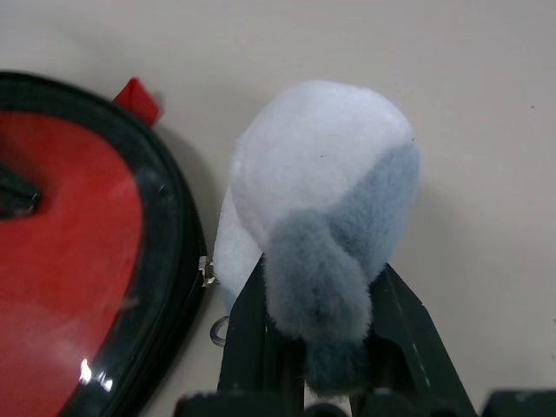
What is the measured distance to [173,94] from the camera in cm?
19.3

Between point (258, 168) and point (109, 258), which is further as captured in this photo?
point (109, 258)

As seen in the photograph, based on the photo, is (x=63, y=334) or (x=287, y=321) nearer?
(x=287, y=321)

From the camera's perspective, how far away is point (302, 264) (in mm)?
60

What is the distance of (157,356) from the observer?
0.413 ft

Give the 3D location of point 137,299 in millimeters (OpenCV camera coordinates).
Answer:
(-52, 35, 131)

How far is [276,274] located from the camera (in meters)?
0.062

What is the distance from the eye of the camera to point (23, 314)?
12.9cm

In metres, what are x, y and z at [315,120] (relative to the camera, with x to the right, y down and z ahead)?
(0.009, -0.019, 0.075)

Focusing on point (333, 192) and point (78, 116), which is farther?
point (78, 116)

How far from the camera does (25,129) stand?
159mm

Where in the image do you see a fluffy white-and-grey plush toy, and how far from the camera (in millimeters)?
(317,208), 65 millimeters

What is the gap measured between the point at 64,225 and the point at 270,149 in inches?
4.49

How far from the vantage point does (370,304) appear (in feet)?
0.219

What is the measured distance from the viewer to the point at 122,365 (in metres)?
0.121

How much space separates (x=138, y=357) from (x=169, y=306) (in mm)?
20

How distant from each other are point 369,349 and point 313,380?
1.2 centimetres

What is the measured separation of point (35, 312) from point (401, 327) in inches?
5.30
